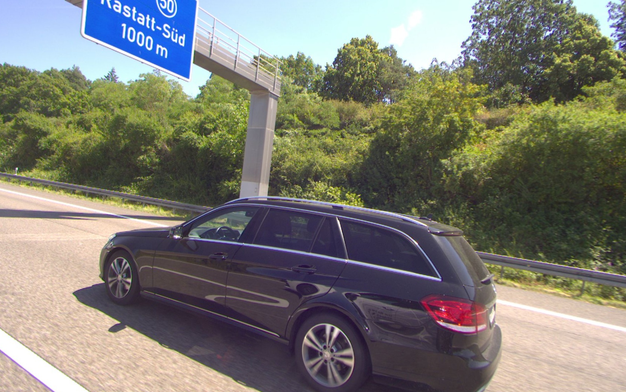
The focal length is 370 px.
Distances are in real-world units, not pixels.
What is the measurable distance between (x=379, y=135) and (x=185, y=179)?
12.7m

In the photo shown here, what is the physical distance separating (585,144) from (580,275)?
6.30m

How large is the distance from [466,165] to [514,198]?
2.34 m

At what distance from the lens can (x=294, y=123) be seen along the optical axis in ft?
89.7

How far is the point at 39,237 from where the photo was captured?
7.97 meters

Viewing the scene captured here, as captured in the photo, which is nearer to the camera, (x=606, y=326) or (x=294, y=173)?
(x=606, y=326)

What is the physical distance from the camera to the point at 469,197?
669 inches

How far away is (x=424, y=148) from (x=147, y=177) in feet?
64.8

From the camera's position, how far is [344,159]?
19783mm

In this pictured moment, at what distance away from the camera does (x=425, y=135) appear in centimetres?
1875

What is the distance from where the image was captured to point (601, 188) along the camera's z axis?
14563mm

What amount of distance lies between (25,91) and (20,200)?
53337 mm

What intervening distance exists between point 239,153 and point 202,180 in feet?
15.0

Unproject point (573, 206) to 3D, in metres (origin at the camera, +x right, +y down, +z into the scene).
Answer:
(10.41, 0.40, 14.83)

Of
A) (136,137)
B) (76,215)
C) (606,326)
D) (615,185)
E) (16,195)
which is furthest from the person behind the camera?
(136,137)

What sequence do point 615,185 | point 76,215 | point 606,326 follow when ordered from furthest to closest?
point 615,185 > point 76,215 > point 606,326

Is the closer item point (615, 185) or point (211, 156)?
point (615, 185)

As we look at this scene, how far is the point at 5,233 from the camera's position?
26.0 ft

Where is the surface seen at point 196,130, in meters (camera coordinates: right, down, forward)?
(-7.71, -4.13, 24.03)

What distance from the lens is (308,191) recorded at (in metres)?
19.6

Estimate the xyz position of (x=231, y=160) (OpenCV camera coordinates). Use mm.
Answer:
(-4598, -1906, 20425)

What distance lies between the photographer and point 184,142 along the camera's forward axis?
24.5m

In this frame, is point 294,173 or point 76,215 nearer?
point 76,215
